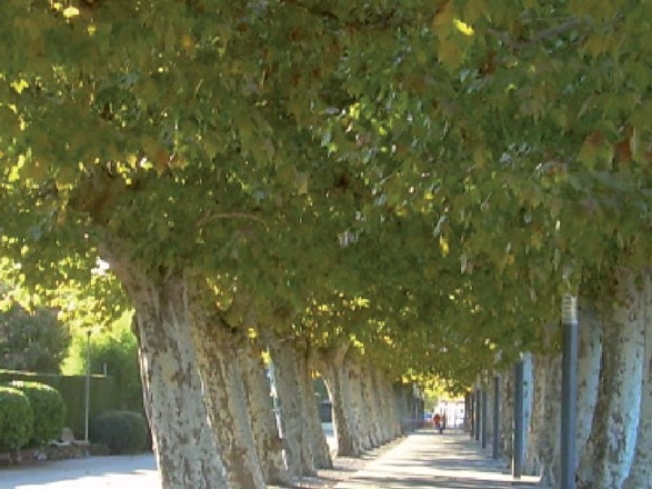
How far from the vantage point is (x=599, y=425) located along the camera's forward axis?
1746 centimetres

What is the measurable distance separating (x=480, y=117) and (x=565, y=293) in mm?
2486

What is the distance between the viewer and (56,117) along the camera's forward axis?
32.0ft

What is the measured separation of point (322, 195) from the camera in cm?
1557

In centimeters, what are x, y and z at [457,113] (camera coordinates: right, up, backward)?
(97, 97, -1053)

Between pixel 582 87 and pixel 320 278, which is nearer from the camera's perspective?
pixel 582 87

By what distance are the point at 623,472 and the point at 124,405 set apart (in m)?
41.9

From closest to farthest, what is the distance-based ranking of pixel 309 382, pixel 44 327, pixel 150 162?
pixel 150 162 < pixel 309 382 < pixel 44 327

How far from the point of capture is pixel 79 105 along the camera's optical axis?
1081 cm

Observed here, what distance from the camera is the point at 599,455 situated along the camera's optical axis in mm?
17383

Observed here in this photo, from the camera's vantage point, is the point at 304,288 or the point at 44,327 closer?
the point at 304,288

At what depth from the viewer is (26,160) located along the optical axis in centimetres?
1077

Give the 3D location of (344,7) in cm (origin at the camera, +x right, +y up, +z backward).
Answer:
(14, 174, -1045)

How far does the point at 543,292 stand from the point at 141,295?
198 inches

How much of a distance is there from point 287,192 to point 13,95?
6.57 meters

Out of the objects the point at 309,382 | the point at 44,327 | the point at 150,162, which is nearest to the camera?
the point at 150,162

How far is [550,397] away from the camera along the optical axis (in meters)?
28.9

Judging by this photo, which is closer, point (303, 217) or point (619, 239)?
point (619, 239)

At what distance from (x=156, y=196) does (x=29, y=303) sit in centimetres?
702

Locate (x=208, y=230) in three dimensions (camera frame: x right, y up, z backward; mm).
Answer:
(-1352, 160, -16424)

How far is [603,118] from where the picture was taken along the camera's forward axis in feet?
28.6

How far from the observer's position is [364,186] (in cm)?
1545

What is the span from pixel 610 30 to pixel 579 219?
3.16 meters
